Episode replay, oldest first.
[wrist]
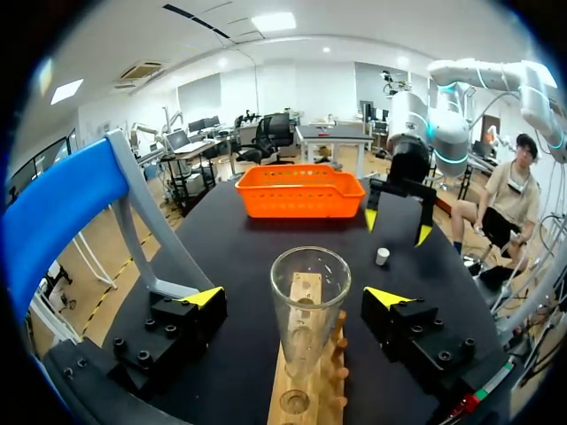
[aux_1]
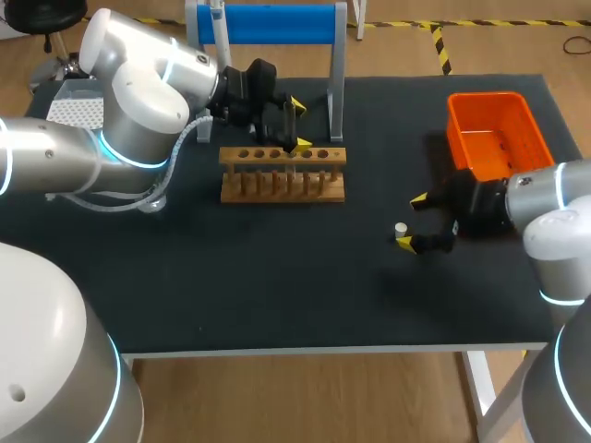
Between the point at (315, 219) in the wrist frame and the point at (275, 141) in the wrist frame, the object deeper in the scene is the point at (275, 141) in the wrist frame.
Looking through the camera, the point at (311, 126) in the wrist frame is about 2.4 m away.
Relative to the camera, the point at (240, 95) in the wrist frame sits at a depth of 4.2 m.
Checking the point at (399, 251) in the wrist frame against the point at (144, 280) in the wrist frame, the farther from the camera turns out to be the point at (399, 251) in the wrist frame.
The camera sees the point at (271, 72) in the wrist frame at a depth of 3.7 m.
